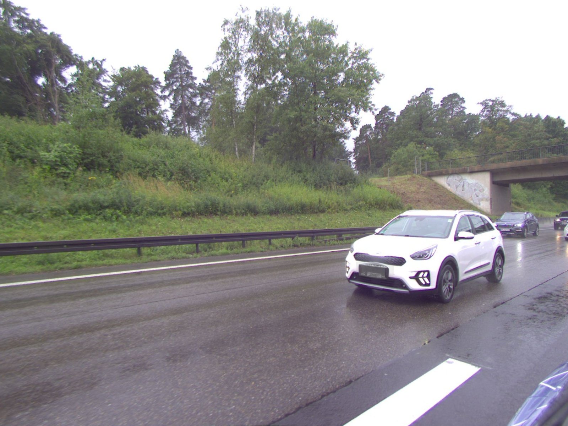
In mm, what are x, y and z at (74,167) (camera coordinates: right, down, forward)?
(-8810, -1843, 14415)

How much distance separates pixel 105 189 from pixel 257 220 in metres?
6.57

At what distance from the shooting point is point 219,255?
38.9ft

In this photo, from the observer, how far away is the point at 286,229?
1675 centimetres

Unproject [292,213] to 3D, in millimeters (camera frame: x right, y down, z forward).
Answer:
(455, 31, 19156)

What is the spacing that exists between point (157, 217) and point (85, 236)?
3.11 m

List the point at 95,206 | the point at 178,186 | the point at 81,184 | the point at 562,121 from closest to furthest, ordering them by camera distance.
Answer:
1. the point at 95,206
2. the point at 81,184
3. the point at 178,186
4. the point at 562,121

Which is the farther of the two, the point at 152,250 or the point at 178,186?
the point at 178,186

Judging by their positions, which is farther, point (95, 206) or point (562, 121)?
point (562, 121)

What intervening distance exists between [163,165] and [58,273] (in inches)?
394

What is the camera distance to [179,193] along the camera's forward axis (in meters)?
15.9

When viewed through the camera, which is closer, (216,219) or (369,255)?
(369,255)

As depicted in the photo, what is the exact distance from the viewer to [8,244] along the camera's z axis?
8278mm

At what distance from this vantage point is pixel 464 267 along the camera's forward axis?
623 centimetres

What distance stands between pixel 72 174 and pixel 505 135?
82760 millimetres

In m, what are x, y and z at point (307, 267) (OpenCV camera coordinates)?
(0.62, 1.41, 9.49)

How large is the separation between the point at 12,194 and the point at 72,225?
2.24 metres

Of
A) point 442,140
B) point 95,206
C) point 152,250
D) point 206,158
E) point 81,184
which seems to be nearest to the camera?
point 152,250

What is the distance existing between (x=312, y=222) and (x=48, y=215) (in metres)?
11.7

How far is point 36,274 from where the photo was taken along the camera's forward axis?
829 cm

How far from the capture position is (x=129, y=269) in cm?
1014

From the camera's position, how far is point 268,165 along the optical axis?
25614 mm

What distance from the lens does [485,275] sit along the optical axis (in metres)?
7.78
